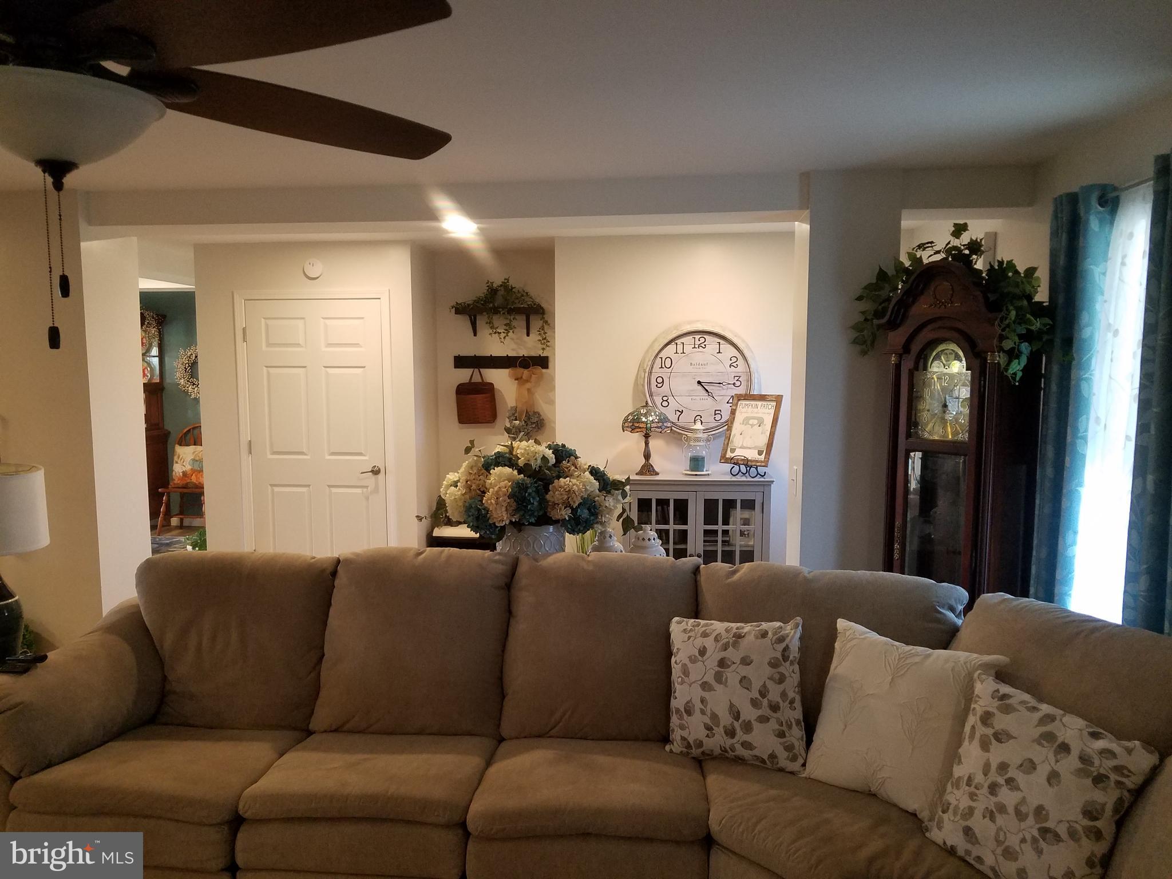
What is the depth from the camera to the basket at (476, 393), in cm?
601.9
